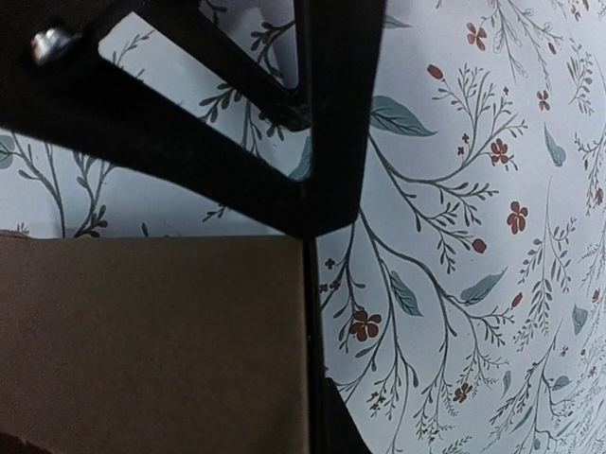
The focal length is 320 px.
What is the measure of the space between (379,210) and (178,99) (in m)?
0.089

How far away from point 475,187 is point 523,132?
4.5 centimetres

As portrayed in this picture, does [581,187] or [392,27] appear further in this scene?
[581,187]

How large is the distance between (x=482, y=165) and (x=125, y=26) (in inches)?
6.49

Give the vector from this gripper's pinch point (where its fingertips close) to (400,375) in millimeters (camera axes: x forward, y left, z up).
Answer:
(51, -46, -22)

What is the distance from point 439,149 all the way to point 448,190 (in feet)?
0.060

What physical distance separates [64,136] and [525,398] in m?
0.277

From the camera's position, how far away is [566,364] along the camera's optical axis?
179mm

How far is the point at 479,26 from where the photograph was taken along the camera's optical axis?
12.2 centimetres

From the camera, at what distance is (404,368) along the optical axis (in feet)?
0.472

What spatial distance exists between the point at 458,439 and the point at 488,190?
0.536 feet

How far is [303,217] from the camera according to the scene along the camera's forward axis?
0.236 ft

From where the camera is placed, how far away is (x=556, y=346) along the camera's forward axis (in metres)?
0.170

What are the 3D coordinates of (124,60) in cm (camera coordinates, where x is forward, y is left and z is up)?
(10.0, 6.9, 6.3)

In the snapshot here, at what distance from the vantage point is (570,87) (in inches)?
5.42

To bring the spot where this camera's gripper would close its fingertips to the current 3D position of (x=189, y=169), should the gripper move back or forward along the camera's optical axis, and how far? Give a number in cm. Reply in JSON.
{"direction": "back", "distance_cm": 3.8}

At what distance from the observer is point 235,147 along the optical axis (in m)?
0.058

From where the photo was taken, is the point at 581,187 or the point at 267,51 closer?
the point at 267,51

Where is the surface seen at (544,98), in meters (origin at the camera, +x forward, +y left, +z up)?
(0.135, -0.133, 0.070)

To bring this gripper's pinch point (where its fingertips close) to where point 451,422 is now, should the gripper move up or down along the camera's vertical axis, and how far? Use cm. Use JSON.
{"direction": "down", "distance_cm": 7.0}

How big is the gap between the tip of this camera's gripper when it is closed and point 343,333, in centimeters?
4.4

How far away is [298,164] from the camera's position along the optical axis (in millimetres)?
118

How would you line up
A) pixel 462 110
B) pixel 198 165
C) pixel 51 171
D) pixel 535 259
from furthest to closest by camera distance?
pixel 535 259, pixel 462 110, pixel 51 171, pixel 198 165

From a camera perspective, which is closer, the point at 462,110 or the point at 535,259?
the point at 462,110

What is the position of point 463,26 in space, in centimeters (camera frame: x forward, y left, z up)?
(12.0, -7.5, 9.4)

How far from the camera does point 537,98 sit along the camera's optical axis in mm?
134

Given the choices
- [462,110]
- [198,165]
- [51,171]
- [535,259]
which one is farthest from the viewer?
[535,259]
